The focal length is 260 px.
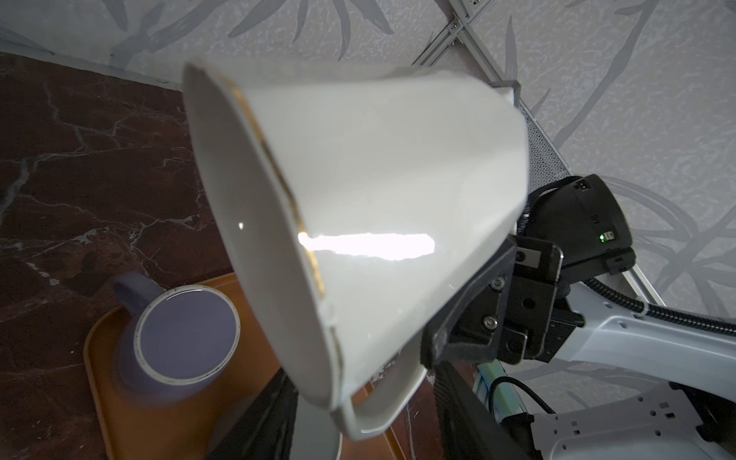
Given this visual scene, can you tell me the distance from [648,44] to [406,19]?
18.73 inches

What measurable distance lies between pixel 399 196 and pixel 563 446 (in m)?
0.50

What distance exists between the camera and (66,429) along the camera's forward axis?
20.2cm

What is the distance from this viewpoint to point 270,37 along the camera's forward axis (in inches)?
18.41

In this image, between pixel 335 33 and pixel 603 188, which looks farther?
pixel 335 33

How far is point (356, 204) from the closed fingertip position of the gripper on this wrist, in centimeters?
7.2

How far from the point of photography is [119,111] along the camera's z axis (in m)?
0.34

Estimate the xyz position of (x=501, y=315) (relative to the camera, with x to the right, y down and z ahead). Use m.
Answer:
(0.073, 0.044, 0.140)

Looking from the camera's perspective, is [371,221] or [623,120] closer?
[371,221]

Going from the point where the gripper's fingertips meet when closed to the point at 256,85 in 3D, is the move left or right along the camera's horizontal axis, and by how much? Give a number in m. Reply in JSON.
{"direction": "left", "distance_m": 0.018}

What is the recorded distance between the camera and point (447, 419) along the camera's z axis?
80mm

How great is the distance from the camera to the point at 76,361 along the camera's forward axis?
22.1 cm

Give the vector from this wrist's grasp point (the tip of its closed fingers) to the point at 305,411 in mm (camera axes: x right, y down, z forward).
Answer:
(-51, 94, 126)

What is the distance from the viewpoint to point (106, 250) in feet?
0.88

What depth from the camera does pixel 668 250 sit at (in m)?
0.52

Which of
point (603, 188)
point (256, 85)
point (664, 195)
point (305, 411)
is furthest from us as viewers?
point (664, 195)

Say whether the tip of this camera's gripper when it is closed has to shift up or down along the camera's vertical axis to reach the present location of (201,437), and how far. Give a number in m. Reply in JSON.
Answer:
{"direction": "down", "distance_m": 0.137}

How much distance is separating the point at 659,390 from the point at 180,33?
79.5cm

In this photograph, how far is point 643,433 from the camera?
30.3 centimetres

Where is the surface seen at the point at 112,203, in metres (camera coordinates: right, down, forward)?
(-0.285, -0.027, 0.288)

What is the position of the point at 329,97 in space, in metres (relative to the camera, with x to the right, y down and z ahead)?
(-0.007, -0.023, 0.049)

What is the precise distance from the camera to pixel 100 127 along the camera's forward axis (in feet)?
1.03

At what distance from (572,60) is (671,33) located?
0.472ft

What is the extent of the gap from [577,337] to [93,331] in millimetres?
429

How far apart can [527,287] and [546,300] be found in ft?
0.04

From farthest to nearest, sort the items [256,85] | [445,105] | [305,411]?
1. [305,411]
2. [445,105]
3. [256,85]

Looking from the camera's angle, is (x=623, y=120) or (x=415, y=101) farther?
(x=623, y=120)
